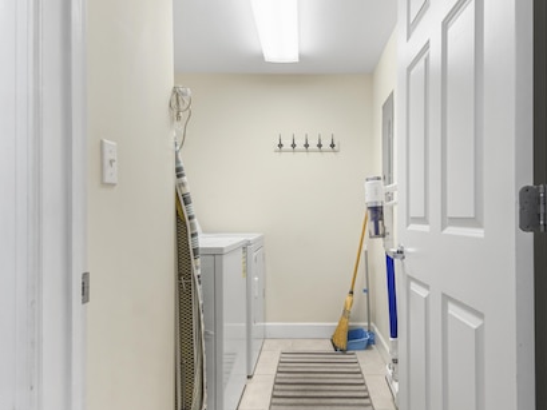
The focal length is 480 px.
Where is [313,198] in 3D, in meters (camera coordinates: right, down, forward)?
(0.34, -0.05, 4.00)

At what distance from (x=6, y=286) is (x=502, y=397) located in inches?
36.0

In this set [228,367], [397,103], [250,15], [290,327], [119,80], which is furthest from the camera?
[290,327]

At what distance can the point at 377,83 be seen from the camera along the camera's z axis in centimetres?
370

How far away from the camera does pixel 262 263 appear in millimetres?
3812

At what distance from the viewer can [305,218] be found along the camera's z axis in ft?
13.1

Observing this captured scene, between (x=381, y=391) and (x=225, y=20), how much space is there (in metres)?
2.41

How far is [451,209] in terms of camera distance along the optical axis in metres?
1.17

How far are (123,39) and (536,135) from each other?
1.08 metres

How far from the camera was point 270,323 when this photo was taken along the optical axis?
4.00 meters

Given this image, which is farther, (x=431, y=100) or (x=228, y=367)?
(x=228, y=367)

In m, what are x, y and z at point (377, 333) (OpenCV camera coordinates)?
(0.82, 1.00, 3.64)

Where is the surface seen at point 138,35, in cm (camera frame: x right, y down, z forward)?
(-40, -51, 150)

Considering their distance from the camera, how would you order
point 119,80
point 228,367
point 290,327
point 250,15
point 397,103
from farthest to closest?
point 290,327 > point 250,15 > point 228,367 > point 397,103 > point 119,80

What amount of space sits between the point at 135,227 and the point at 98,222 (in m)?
0.28

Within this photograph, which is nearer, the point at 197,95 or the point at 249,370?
the point at 249,370

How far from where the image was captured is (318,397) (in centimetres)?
265

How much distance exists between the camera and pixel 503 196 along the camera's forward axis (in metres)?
0.89

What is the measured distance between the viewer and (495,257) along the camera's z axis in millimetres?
916

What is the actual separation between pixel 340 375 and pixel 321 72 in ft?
7.84

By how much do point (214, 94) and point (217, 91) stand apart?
31mm

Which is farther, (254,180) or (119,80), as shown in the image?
(254,180)

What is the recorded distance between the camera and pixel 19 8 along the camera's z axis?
2.57 ft
